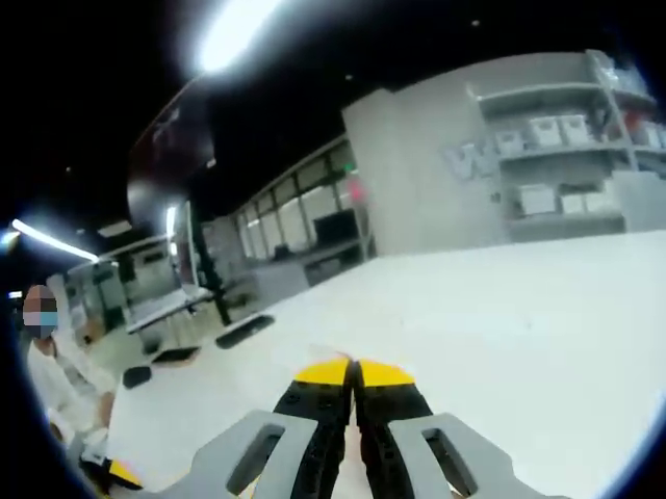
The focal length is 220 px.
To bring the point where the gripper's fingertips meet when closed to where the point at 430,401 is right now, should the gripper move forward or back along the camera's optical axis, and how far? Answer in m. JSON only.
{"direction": "forward", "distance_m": 0.065}

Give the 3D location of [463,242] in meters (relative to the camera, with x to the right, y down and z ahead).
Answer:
(1.317, -0.193, 2.286)

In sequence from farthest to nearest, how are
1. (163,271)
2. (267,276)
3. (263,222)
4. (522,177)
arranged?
(263,222) → (163,271) → (267,276) → (522,177)

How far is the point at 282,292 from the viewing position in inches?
95.10

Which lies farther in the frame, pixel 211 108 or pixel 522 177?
pixel 522 177

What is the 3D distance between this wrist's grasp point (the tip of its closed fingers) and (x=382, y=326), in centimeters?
29.1

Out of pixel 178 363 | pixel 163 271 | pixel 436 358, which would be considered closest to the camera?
pixel 436 358

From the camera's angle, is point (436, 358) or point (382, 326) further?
point (382, 326)

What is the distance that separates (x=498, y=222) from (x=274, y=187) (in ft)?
14.221

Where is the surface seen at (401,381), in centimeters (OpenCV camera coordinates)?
(2.3, 5.3, 8.3)

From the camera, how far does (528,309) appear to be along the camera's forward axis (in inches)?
11.13

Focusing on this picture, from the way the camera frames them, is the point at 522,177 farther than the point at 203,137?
Yes

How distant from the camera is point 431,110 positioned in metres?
2.047

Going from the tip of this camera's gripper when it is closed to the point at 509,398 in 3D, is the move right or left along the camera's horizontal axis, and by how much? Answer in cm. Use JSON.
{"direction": "right", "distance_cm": 15.4}

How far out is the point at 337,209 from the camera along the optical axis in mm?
3834

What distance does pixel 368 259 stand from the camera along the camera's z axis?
280.0cm

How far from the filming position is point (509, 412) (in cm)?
13.1

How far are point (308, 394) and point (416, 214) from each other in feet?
8.452

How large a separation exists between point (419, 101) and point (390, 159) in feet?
2.906

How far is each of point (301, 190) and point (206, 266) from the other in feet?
12.607

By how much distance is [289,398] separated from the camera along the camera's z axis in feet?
0.218

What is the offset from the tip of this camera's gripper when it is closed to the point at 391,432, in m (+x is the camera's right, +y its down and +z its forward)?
(0.002, -0.003, -0.078)

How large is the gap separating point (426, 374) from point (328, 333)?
0.778 feet

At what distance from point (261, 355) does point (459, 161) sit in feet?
8.412

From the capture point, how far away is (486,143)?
5.982 feet

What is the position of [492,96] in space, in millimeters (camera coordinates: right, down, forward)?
(1225, -1393, 1176)

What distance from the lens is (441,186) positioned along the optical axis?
2.281 m
